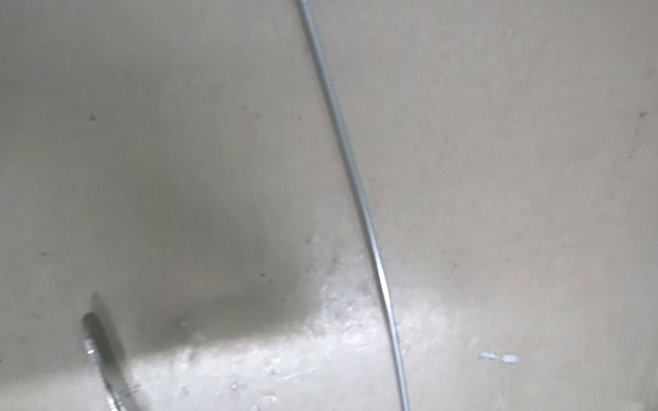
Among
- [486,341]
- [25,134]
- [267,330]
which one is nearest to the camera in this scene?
[25,134]

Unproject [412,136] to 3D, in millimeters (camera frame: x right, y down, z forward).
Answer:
(24, -19, 136)

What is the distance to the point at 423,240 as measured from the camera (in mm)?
142

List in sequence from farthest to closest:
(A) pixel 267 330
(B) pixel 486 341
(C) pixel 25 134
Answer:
1. (B) pixel 486 341
2. (A) pixel 267 330
3. (C) pixel 25 134

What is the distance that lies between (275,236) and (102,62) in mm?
63

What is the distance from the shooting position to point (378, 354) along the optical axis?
5.71 inches

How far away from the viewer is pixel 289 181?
0.421 ft

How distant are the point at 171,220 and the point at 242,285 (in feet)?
0.091

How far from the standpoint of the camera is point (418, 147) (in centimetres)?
13.7

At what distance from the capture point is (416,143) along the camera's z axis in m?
0.136

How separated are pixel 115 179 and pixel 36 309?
42 mm

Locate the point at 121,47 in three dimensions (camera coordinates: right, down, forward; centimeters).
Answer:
(-5.4, -3.8, 11.2)

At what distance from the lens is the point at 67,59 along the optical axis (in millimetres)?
109

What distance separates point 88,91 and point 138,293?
5.3cm

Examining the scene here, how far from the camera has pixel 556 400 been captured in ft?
0.549

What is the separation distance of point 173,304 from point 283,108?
0.205 feet

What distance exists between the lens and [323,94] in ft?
0.416

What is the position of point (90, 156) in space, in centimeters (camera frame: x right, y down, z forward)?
(-6.5, -1.2, 11.3)

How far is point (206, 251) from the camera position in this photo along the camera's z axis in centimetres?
12.5

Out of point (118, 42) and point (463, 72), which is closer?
point (118, 42)

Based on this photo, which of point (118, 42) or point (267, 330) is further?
point (267, 330)

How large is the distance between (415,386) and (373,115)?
0.287 feet

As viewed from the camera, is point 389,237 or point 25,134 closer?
point 25,134
